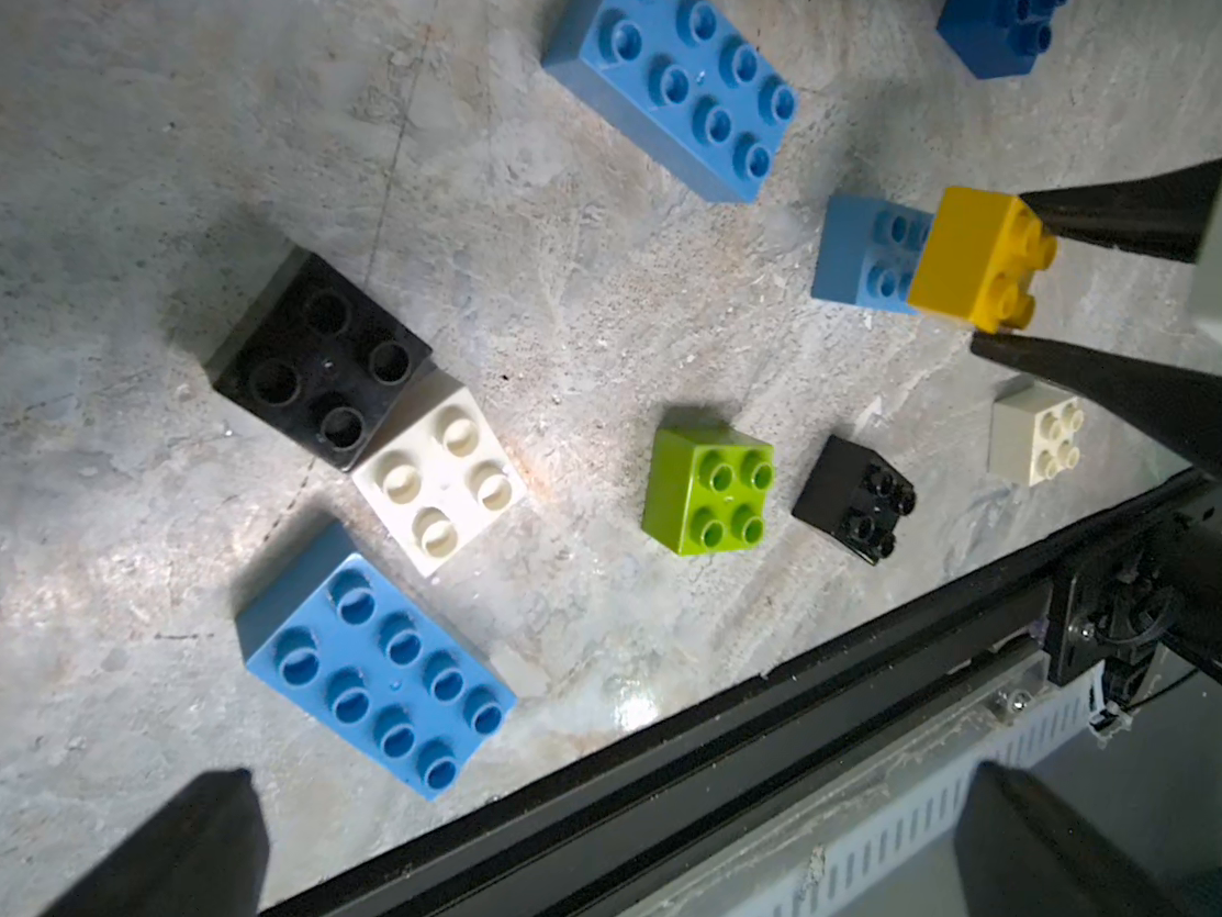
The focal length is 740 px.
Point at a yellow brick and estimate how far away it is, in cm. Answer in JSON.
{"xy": [989, 242], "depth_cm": 20.8}
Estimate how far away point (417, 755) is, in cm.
18.1
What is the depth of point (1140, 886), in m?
0.072
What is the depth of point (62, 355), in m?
0.143
